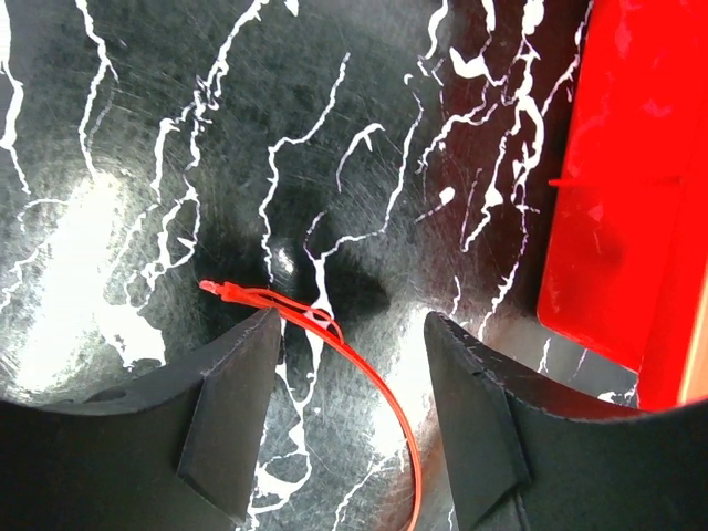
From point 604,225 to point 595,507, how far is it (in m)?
0.120

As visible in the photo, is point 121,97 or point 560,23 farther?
point 560,23

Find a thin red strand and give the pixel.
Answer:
[332,332]

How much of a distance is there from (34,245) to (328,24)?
0.376 feet

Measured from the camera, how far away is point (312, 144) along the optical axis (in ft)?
0.482

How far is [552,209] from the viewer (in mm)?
182

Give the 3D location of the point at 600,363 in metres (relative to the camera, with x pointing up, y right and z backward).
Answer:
(-0.045, 0.118, -0.206)

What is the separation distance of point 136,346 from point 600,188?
0.546ft

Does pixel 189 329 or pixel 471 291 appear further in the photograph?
pixel 471 291

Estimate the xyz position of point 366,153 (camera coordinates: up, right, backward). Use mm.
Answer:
(41, 4, -153)

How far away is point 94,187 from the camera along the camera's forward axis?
129 mm

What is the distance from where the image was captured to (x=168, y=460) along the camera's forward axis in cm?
6.8

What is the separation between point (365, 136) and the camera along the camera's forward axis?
0.499 feet

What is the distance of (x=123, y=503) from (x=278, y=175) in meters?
0.107

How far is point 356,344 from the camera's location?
0.540 ft

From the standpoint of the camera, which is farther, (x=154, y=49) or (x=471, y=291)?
(x=471, y=291)

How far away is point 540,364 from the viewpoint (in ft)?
0.638

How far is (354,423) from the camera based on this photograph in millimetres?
170
